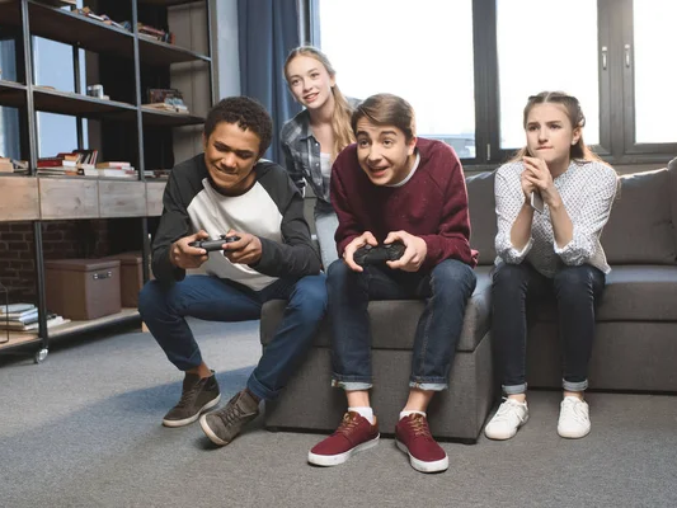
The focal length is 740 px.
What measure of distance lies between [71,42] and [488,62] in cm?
213

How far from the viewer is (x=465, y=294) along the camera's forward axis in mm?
1722

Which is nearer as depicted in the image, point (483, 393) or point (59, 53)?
point (483, 393)

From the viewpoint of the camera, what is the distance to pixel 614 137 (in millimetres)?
3612

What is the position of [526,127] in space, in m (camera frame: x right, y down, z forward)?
(0.52, -0.35, 2.03)

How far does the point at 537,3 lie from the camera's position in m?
3.83

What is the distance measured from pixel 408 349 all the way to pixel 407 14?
9.24 feet

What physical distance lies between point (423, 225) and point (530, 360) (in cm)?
66

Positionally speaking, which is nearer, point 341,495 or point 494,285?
point 341,495

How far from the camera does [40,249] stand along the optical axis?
9.52 ft

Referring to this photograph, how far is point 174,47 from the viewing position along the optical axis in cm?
387

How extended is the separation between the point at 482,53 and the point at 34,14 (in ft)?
7.12

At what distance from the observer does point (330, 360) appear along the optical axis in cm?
187

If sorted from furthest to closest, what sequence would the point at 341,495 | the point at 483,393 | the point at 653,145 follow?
the point at 653,145
the point at 483,393
the point at 341,495

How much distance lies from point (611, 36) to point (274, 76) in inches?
69.2

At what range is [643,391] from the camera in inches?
85.6

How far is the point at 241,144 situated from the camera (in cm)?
187

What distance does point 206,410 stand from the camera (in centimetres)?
210

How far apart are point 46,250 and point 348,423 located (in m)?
3.14

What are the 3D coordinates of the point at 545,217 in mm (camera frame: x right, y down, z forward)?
(568, -99, 2030)

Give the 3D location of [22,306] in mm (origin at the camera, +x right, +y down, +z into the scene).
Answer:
(-1299, 216, 3019)

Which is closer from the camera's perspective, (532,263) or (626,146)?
(532,263)

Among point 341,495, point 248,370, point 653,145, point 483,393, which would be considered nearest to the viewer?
point 341,495
